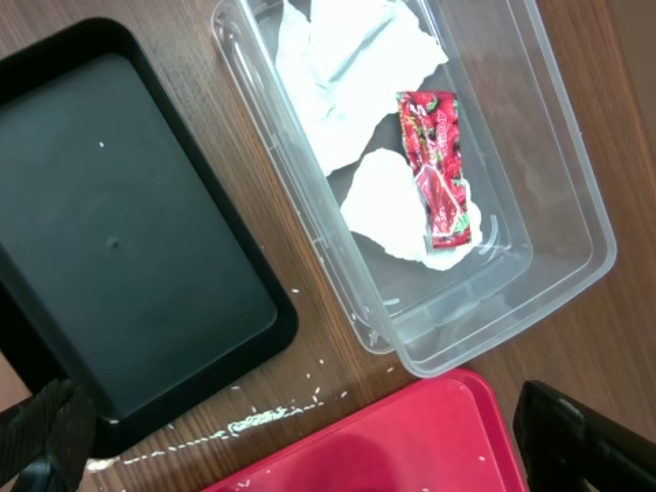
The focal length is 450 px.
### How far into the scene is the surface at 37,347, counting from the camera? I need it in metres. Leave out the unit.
0.32

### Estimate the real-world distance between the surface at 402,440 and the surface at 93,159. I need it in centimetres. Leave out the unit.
36

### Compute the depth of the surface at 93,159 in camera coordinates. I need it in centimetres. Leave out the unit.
33

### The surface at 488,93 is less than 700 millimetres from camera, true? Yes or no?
Yes.

